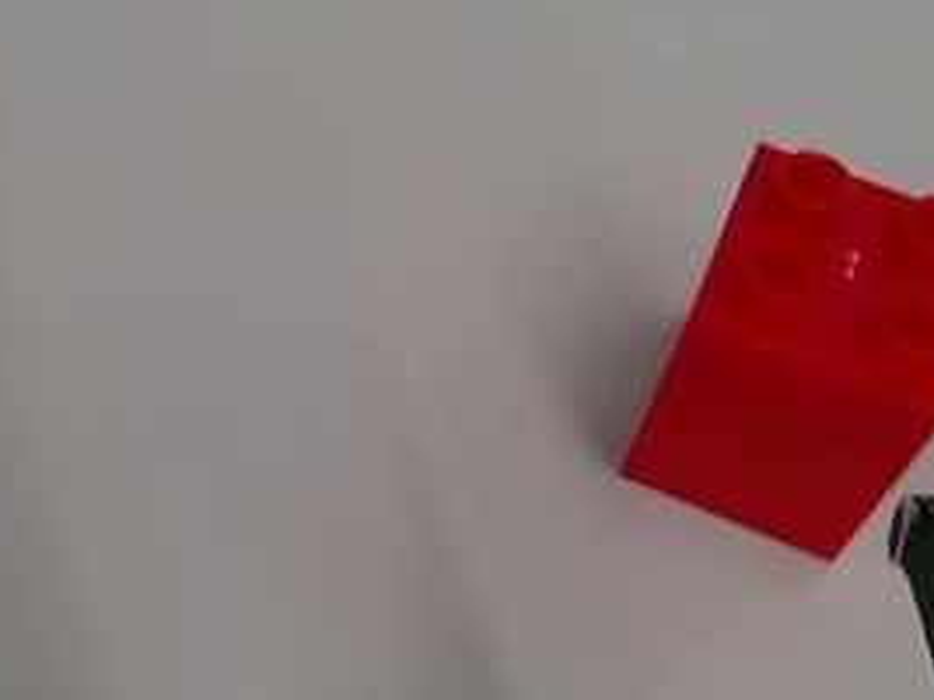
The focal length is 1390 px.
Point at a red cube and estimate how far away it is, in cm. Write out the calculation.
Pixel: (813, 372)
Edges: (749, 524), (891, 189)
Apparent size = sqrt((891 - 749)^2 + (524 - 189)^2) = 364 px
Real size ≈ 4.4 cm
Depth = focal length * real size / apparent size = 1390 * 4.4 / 364 = 16.8 cm
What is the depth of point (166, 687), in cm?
16.4
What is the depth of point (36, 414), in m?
0.186
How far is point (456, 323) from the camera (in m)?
0.198
